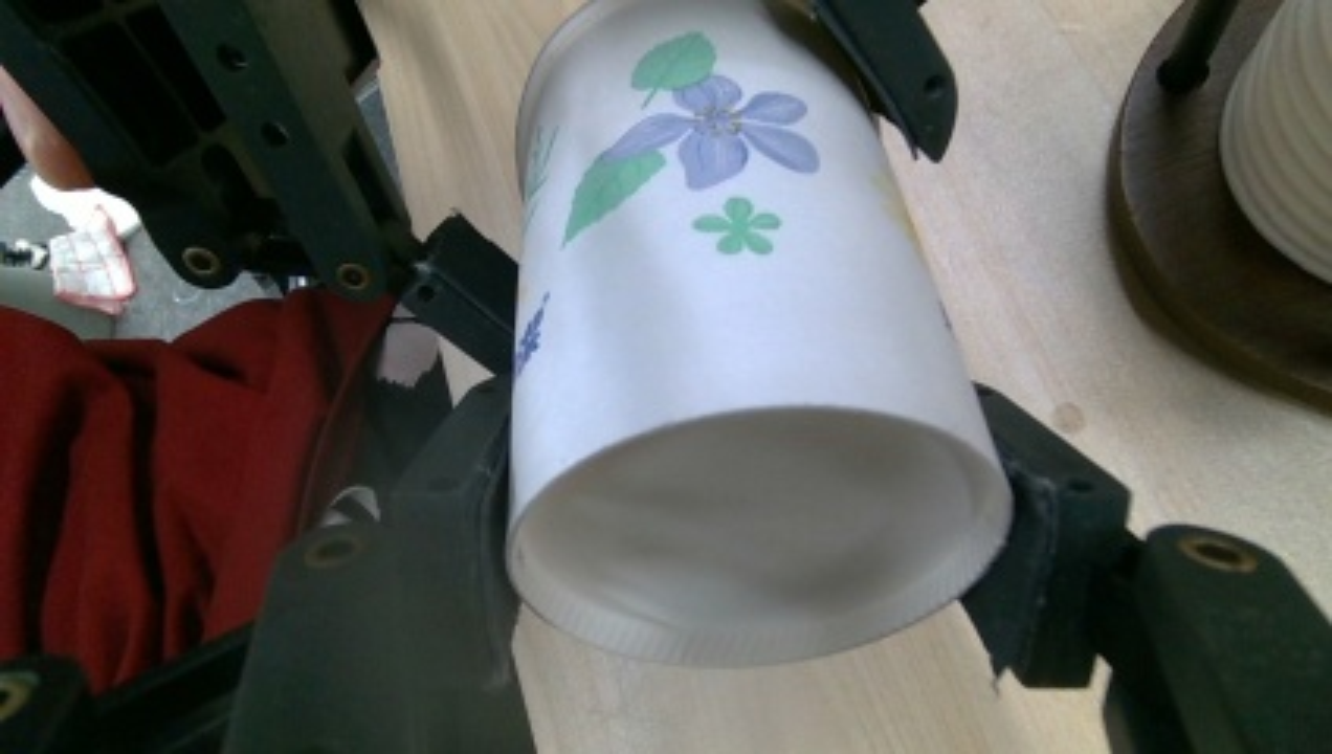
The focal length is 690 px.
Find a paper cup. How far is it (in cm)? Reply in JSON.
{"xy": [676, 293], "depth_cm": 5.8}
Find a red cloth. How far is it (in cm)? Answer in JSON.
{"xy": [177, 441], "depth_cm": 28.2}
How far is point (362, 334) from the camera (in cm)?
33.6
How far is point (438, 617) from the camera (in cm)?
6.0
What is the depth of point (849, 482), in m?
0.062
